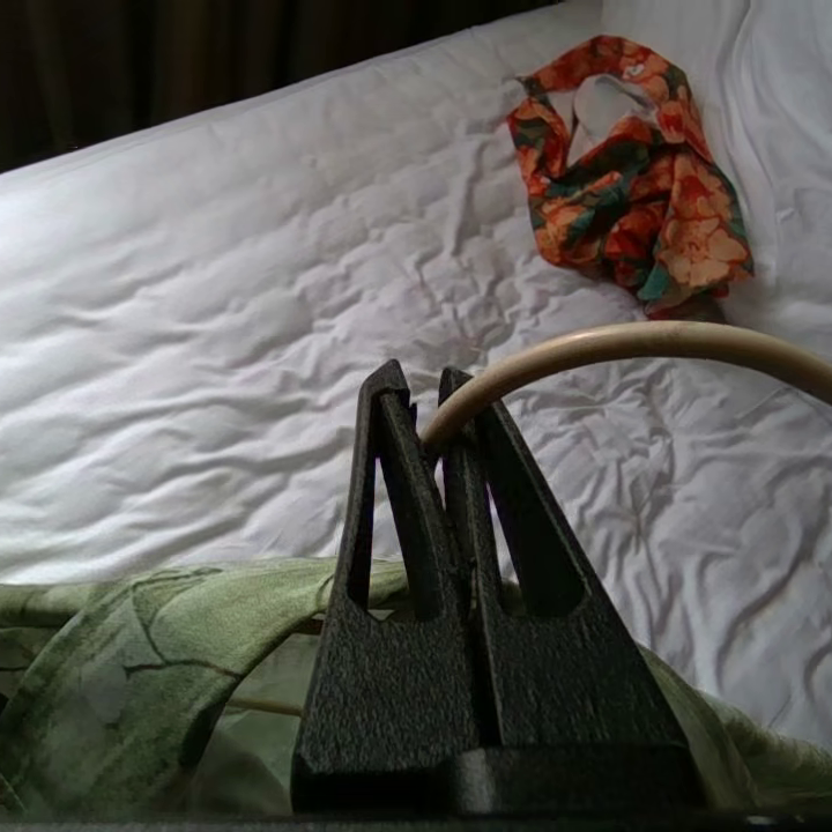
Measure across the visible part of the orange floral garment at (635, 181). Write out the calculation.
Real size ≈ 21.9 cm
Edge pixels: (529, 207), (713, 163)
Apparent size = √((713 − 529)² + (207 − 163)²) = 189 px
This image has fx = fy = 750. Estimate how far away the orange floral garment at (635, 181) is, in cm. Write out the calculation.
Depth = focal length × real size ÷ apparent size = 750 × 21.9 ÷ 189 = 86.9 cm
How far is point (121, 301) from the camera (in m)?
0.727
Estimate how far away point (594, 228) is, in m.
0.850
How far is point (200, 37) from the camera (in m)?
1.425
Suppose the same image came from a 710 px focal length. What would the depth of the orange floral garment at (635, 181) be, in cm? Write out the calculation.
Depth = focal length × real size ÷ apparent size = 710 × 21.9 ÷ 189 = 82.3 cm
